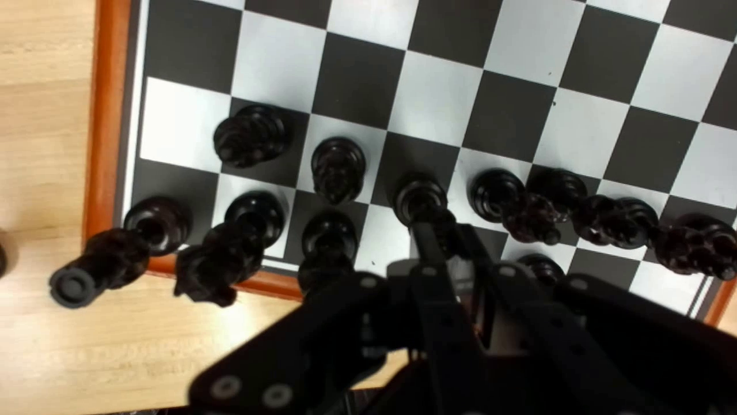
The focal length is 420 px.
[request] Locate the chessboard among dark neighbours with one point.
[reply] (511, 112)
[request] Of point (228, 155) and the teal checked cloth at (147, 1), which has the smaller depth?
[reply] not found
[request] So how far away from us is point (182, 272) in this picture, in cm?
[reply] 14.1 centimeters
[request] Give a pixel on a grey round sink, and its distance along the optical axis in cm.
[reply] can't see any grey round sink
